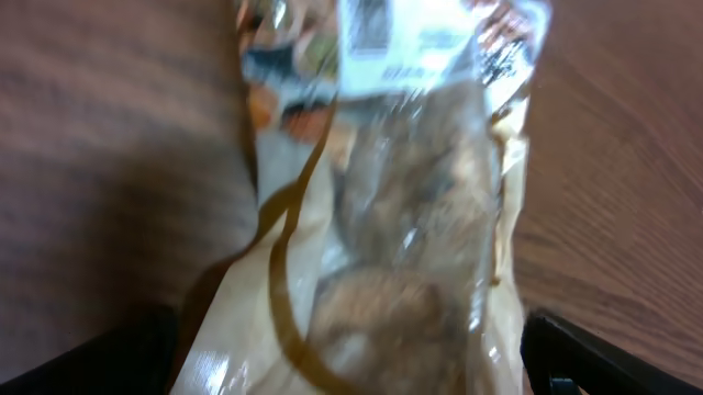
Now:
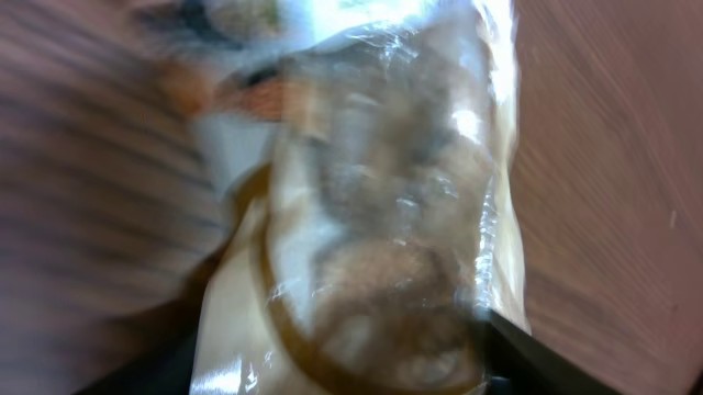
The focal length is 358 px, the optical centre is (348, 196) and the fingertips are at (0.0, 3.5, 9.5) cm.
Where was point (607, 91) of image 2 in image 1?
[615, 108]
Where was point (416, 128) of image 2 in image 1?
[428, 170]
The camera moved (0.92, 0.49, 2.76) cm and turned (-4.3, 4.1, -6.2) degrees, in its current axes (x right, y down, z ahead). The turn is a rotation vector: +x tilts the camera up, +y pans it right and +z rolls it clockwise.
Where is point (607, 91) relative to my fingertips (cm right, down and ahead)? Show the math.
In image 1: (615, 108)
Lens distortion: small
Corrected for the turn = (615, 108) rotated by (4.3, -4.1, 6.2) degrees = (590, 112)
Shift in y = 112 − 91 = 21 px
Pixels from centre = 112 − 196 = -84 px
Depth = (focal length × move down − pixels from centre × move ahead) / shift = (358 × 0.49 − (-84) × 2.76) / 21 = (175.42 − (-231.84)) / 21 = 407.26 / 21 = 19.4 cm
Right of the camera ≈ 14.3 cm
Down from the camera ≈ -5.7 cm
Offset = (right, down, depth) − fingertips = (14.3, -5.7, 19.4) − (0.0, 3.5, 9.5) = (14.3, -9.2, 9.9) cm
Would closing now pinch that exact spot? no
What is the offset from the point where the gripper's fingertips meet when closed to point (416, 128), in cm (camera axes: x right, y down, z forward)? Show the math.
In image 1: (428, 170)
Lens distortion: small
Corrected for the turn = (428, 170) rotated by (4.3, -4.1, 6.2) degrees = (406, 151)
Shift in y = 151 − 128 = 23 px
Pixels from centre = 151 − 196 = -45 px
Depth = (focal length × move down − pixels from centre × move ahead) / shift = (358 × 0.49 − (-45) × 2.76) / 23 = (175.42 − (-124.2)) / 23 = 299.62 / 23 = 13.0 cm
Right of the camera = (x − centre x) × depth / focal length = (416 − 348) × 13.0 / 358 = 2.5 cm
Down from the camera = (y − centre y) × depth / focal length = (128 − 196) × 13.0 / 358 = -2.5 cm
Offset = (right, down, depth) − fingertips = (2.5, -2.5, 13.0) − (0.0, 3.5, 9.5) = (2.5, -6.0, 3.5) cm
Would closing now pinch that exact spot? no
